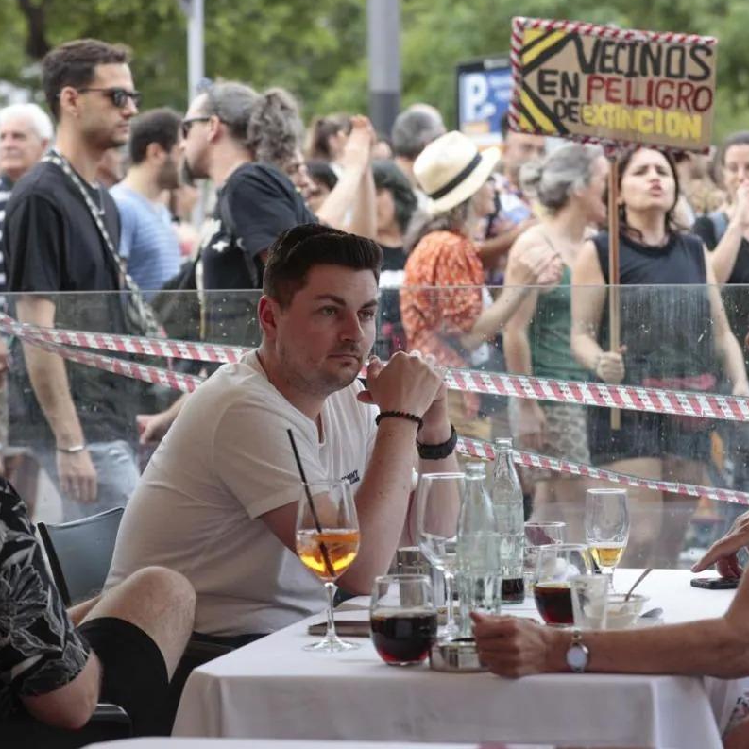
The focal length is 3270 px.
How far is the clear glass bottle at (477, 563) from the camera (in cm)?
719.6
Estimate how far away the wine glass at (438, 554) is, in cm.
756.8
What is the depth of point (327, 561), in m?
7.085
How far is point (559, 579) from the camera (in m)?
6.982
